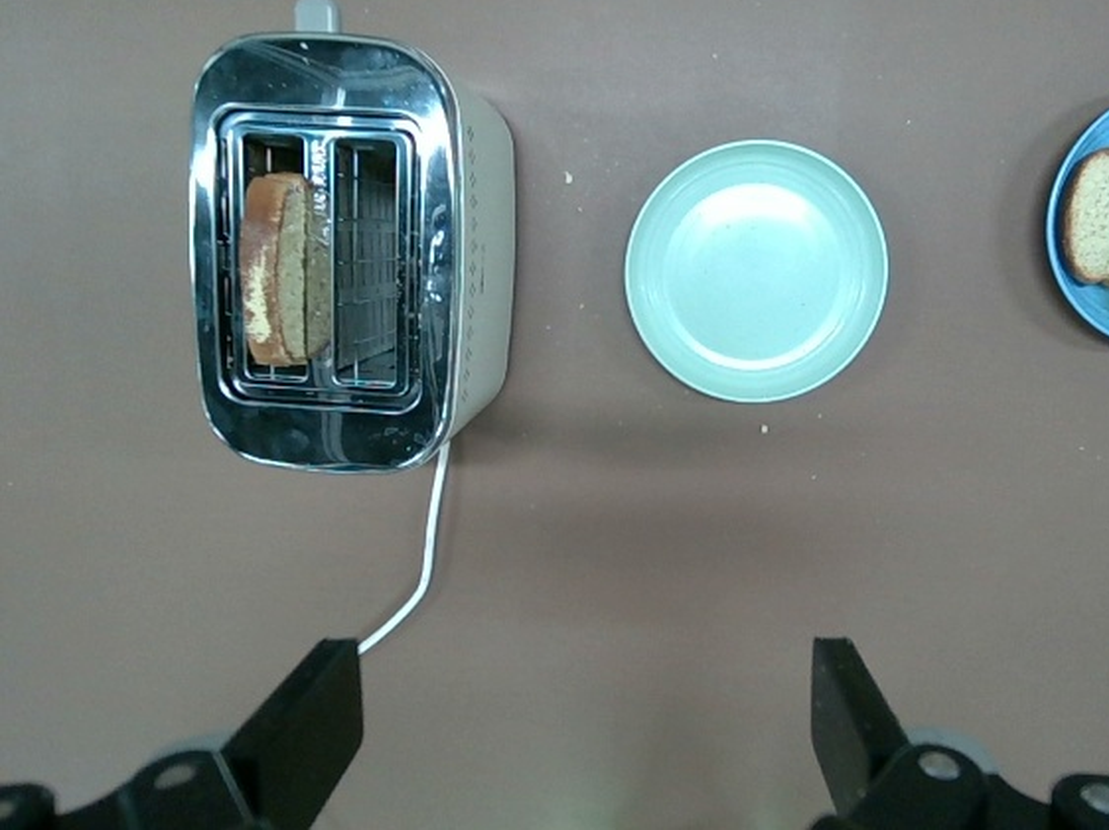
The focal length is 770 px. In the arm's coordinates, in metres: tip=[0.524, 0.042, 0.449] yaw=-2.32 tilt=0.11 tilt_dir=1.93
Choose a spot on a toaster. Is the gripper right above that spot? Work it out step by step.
Toaster: at (348, 255)
Going straight down, the gripper lands at: (652, 340)
Gap right in the image ≈ -0.171 m
Gap up in the image ≈ 0.076 m
Image right, in the arm's axes = (cos(yaw), sin(yaw)) = (cos(-2.32), sin(-2.32)) = (-0.681, -0.732)
Image up, in the arm's axes = (-sin(yaw), cos(yaw)) = (0.732, -0.681)
Move = gap right × image right + gap up × image up = -0.171 × (-0.681, -0.732) + 0.076 × (0.732, -0.681) = (0.172, 0.073) m
New position = tip + move = (0.524, 0.042) + (0.172, 0.073) = (0.696, 0.115) m
Length of the move = √(0.172² + 0.073²) = 0.187 m
Lined up (within 0.02 m)? 0.187 ≥ 0.02, so no
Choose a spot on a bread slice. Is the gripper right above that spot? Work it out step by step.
Bread slice: at (283, 269)
Going straight down, the gripper lands at: (652, 340)
Gap right in the image ≈ -0.184 m
Gap up in the image ≈ 0.072 m
Image right, in the arm's axes = (cos(yaw), sin(yaw)) = (cos(-2.32), sin(-2.32)) = (-0.681, -0.732)
Image up, in the arm's axes = (-sin(yaw), cos(yaw)) = (0.732, -0.681)
Move = gap right × image right + gap up × image up = -0.184 × (-0.681, -0.732) + 0.072 × (0.732, -0.681) = (0.178, 0.086) m
New position = tip + move = (0.524, 0.042) + (0.178, 0.086) = (0.702, 0.128) m
Length of the move = √(0.178² + 0.086²) = 0.198 m
Lined up (within 0.02 m)? 0.198 ≥ 0.02, so no
